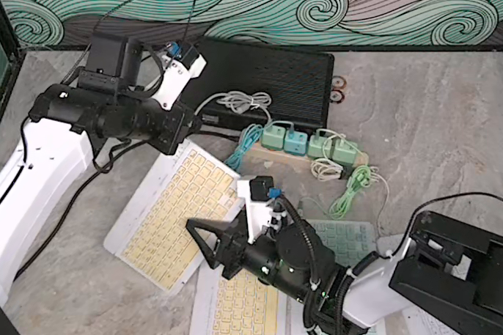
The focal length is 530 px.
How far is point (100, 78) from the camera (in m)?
0.621
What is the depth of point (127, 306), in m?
0.863
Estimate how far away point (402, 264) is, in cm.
54.9
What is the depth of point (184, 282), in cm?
85.7
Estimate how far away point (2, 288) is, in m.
0.448
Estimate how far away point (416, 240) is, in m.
0.568
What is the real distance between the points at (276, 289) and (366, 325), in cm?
13.5
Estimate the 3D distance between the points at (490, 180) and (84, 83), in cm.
78.5
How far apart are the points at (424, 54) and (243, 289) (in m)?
0.699
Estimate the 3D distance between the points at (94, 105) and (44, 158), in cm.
7.8
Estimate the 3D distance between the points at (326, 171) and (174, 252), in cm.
30.8
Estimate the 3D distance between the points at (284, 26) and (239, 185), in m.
0.555
